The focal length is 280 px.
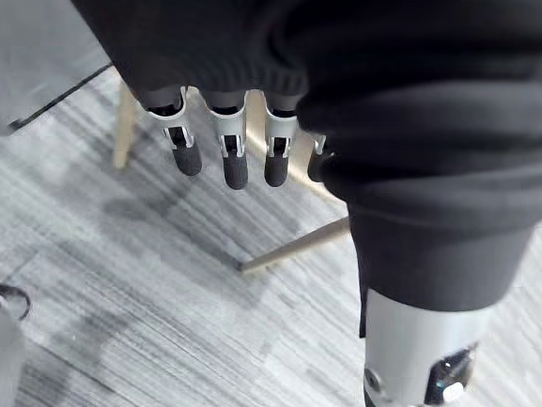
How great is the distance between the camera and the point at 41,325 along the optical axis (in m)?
0.433

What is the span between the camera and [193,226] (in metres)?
0.567

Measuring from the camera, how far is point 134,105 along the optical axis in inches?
16.27

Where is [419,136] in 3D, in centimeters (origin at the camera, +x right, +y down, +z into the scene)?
(2.8, -1.2, 5.2)

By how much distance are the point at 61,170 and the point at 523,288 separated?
4.677 feet

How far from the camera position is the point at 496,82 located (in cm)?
4.4

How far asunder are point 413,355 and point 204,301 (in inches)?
19.99

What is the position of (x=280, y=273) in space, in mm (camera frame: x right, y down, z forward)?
(21, 154, 615)

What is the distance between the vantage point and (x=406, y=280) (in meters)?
0.071

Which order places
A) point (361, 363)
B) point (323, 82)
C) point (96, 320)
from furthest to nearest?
point (361, 363) > point (96, 320) > point (323, 82)

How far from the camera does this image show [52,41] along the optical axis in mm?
444

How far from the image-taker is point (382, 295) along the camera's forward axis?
0.078m

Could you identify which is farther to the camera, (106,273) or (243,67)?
(106,273)

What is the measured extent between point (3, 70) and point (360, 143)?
532 mm

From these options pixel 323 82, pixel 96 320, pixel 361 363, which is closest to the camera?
pixel 323 82

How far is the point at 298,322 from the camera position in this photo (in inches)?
23.60

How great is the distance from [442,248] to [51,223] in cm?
57.2

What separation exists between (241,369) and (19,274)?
39.4 centimetres

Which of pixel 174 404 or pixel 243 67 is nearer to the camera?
pixel 243 67

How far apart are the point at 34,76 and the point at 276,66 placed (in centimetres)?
55.4

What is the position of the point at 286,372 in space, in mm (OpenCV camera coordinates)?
(33, 348, 560)

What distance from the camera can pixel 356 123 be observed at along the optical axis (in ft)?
0.190

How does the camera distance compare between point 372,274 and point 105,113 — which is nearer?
point 372,274
